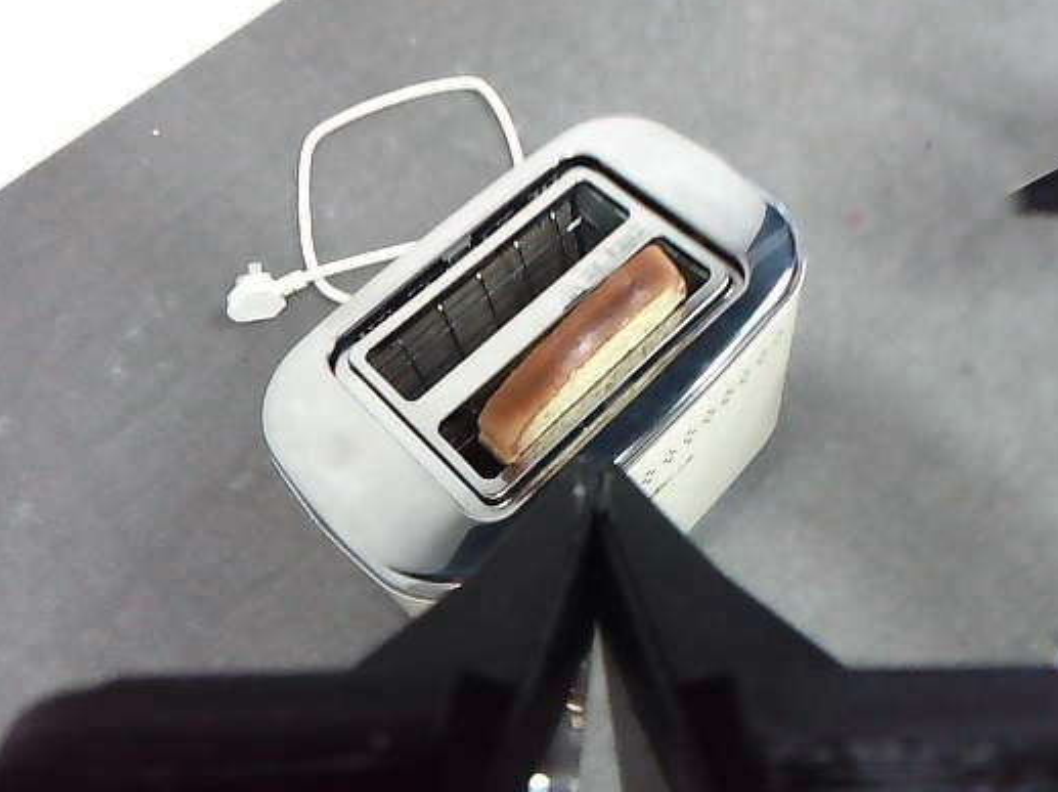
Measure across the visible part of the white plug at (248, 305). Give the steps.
Physical size ≈ 4.0 cm
Endpoints: (235, 320), (272, 279)
Size in pixels = sqrt((272 - 235)^2 + (320 - 279)^2) = 55 px
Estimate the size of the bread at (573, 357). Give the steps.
Physical size ≈ 10.7 cm
Endpoints: (483, 444), (672, 262)
Size in pixels = sqrt((672 - 483)^2 + (444 - 262)^2) = 262 px
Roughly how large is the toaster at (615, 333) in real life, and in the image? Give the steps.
Physical size ≈ 24.9 cm
Endpoints: (345, 552), (778, 202)
Size in pixels = sqrt((778 - 345)^2 + (552 - 202)^2) = 557 px
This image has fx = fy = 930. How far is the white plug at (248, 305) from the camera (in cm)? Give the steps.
Depth = focal length * physical size / size in pixels = 930 * 4.0 / 55 = 67.6 cm
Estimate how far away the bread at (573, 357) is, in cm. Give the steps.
Depth = focal length * physical size / size in pixels = 930 * 10.7 / 262 = 38.0 cm
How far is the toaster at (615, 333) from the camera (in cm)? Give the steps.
Depth = focal length * physical size / size in pixels = 930 * 24.9 / 557 = 41.6 cm
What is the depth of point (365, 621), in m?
0.535
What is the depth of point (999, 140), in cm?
68.4
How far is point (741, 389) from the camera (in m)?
0.440
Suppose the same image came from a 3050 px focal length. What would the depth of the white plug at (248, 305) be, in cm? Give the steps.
Depth = focal length * physical size / size in pixels = 3050 * 4.0 / 55 = 221.8 cm
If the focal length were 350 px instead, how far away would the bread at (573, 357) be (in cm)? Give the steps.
Depth = focal length * physical size / size in pixels = 350 * 10.7 / 262 = 14.3 cm
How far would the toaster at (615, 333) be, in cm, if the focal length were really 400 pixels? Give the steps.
Depth = focal length * physical size / size in pixels = 400 * 24.9 / 557 = 17.9 cm
